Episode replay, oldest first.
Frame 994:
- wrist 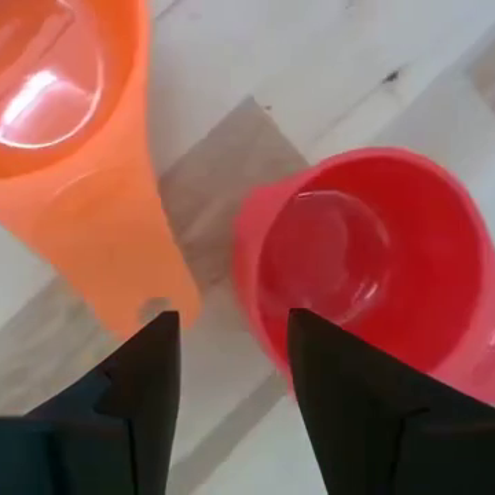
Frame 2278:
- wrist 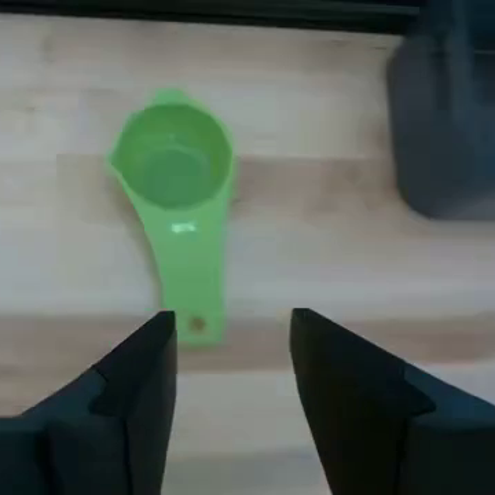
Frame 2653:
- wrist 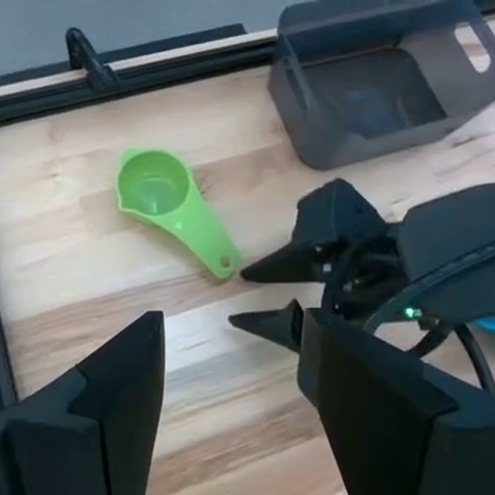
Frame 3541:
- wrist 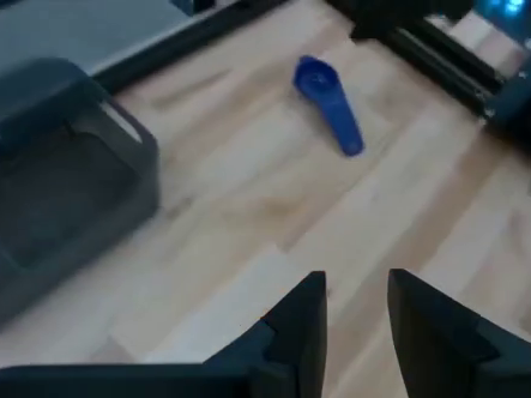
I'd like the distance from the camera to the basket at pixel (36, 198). 34.1 cm
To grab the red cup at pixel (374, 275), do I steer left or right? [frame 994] right
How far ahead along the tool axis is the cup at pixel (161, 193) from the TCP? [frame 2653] 29.0 cm
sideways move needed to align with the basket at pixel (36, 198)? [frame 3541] left 26.4 cm
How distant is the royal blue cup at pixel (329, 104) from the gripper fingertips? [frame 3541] 37.2 cm
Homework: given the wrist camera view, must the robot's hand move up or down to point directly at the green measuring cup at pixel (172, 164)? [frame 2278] up
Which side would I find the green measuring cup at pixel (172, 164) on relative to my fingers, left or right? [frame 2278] left
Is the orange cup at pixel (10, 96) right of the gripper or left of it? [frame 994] left
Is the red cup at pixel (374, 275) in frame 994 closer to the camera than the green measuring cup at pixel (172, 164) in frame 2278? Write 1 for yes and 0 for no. 1
